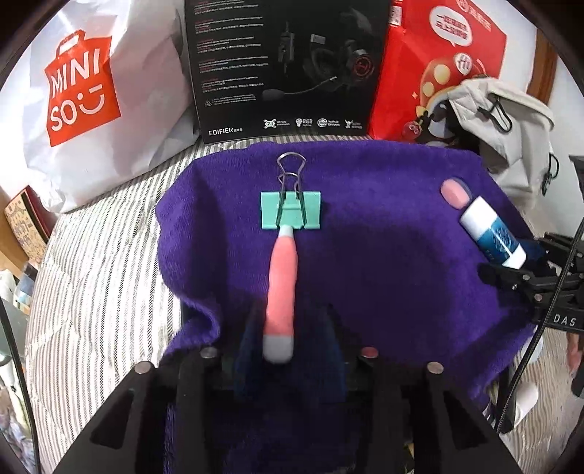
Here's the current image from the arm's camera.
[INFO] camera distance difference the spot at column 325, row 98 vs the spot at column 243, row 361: 13 centimetres
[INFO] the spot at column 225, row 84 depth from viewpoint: 18 centimetres
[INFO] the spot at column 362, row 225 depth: 17 centimetres
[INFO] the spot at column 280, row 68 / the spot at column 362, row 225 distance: 18 centimetres
